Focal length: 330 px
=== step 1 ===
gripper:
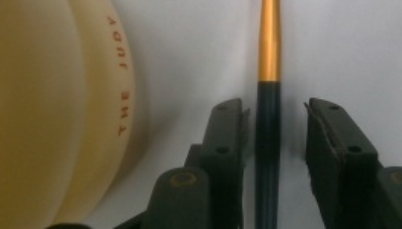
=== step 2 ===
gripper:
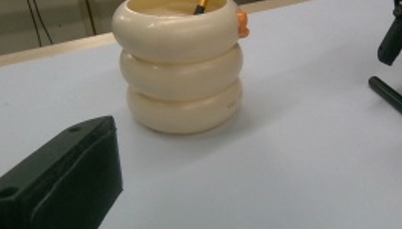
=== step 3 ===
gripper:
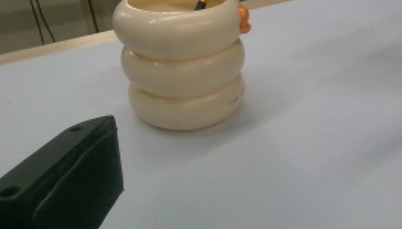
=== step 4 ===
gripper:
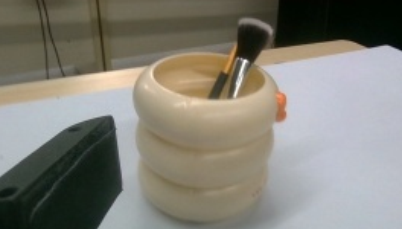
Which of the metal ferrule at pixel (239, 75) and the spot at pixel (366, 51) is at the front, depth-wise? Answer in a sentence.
The metal ferrule at pixel (239, 75) is nearer.
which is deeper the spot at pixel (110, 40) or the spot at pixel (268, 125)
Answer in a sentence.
The spot at pixel (110, 40) is further away.
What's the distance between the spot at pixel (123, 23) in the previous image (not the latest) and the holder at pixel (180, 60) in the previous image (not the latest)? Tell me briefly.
Just about 4.7 centimetres.
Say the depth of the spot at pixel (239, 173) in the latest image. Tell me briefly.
Somewhere near 22.1 centimetres.
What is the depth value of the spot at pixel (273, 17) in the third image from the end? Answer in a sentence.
I'd say 51.4 centimetres.
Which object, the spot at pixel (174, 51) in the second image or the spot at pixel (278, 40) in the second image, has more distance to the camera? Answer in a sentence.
The spot at pixel (278, 40) in the second image is further.
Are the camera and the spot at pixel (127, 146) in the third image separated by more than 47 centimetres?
No.
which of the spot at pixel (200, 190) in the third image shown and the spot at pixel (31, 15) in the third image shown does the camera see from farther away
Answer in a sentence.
The spot at pixel (31, 15) in the third image shown lies farther out.
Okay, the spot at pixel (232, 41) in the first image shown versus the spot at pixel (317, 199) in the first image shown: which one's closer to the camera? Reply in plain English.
Going with the spot at pixel (317, 199) in the first image shown.
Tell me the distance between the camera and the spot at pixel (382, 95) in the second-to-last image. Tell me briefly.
Close to 30.4 centimetres.
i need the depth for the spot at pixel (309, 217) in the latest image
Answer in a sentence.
It's 25.0 centimetres away.
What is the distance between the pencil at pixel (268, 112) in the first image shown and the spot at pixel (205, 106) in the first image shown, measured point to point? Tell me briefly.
approx 2.2 centimetres
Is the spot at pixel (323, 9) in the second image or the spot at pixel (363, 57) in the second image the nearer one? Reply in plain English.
The spot at pixel (363, 57) in the second image, by the look of it.
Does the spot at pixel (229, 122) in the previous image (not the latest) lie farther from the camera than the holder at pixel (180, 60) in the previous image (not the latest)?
Yes.
